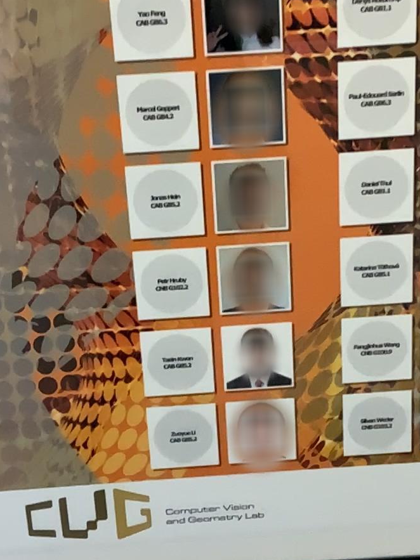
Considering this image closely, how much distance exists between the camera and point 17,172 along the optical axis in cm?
100

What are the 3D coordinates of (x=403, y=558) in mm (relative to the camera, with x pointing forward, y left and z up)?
(1171, -224, -323)

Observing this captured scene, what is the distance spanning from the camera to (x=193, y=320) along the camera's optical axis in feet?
3.47

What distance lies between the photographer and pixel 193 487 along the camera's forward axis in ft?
3.68

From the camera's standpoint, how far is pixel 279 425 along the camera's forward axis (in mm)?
1100

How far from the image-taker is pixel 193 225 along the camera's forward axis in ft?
3.35

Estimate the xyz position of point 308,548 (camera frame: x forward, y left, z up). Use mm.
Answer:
(1155, -112, -307)

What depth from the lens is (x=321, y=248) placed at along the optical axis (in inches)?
40.6

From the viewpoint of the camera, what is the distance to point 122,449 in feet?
3.62

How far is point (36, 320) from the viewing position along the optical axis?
3.46 feet

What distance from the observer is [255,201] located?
102 cm

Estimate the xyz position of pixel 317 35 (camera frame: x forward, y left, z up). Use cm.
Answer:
(96, -10, 23)
